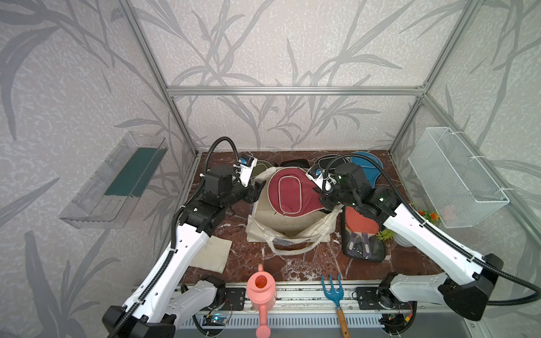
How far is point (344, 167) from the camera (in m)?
0.554
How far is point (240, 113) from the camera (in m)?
1.073
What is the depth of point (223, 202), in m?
0.551
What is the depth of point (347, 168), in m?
0.545
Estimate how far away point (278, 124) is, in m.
1.142
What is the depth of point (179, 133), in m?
1.113
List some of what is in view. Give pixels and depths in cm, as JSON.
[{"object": "beige gardening glove", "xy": [217, 249], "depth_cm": 86.6}]
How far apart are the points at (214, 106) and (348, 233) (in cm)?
88.1
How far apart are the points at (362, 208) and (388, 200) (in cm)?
6.4
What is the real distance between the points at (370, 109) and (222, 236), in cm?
94.6
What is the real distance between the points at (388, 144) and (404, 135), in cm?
11.7
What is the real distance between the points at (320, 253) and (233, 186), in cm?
49.2
